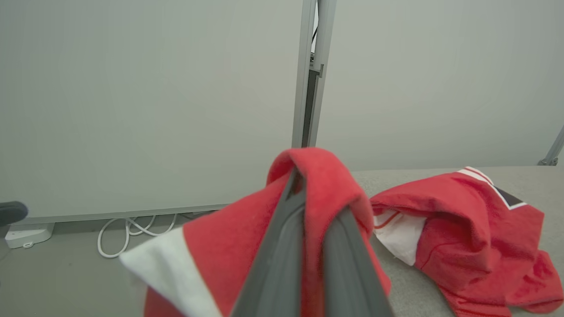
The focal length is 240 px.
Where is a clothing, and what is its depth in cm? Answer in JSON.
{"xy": [459, 228], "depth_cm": 21.3}
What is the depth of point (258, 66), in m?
0.581
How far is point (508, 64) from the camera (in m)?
0.763
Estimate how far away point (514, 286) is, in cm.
20.2
